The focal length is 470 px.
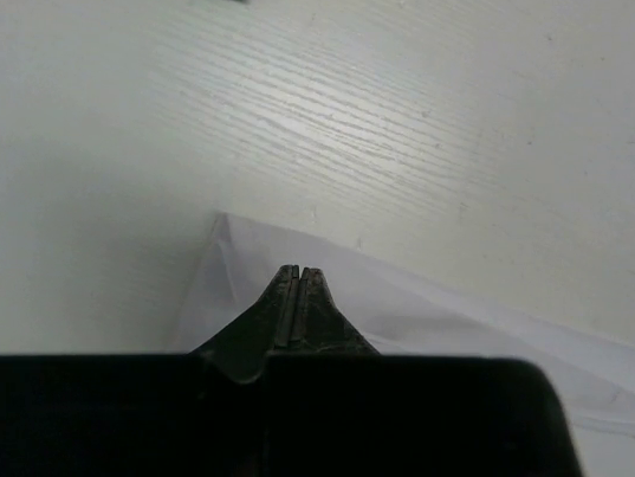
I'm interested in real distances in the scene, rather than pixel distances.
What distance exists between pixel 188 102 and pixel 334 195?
0.303ft

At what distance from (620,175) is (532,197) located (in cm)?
6.1

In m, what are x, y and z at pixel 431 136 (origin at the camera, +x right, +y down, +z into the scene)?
(0.065, -0.058, 0.264)

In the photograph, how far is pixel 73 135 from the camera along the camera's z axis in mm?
236

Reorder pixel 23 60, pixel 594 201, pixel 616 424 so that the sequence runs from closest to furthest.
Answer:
pixel 23 60
pixel 594 201
pixel 616 424

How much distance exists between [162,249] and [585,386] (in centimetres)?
28.1

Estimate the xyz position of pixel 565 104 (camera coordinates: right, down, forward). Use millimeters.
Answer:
(148, -80, 273)

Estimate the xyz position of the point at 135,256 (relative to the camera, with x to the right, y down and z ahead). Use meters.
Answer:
(-0.098, 0.009, 0.250)

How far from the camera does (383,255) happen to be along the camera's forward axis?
0.270 m

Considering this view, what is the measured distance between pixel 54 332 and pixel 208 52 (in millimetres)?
170

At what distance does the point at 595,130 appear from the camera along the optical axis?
0.912 feet

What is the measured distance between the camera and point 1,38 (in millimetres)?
224

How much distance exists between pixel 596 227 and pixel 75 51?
1.034 ft

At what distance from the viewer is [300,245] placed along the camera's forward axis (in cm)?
26.2

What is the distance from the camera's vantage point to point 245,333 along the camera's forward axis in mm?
91

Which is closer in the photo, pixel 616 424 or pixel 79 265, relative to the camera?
pixel 79 265

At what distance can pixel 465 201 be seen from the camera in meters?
0.273

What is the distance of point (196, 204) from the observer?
250mm

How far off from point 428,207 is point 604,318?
143 millimetres

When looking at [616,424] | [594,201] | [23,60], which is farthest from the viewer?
[616,424]

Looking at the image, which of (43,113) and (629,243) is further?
(629,243)

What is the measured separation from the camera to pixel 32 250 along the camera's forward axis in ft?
0.792
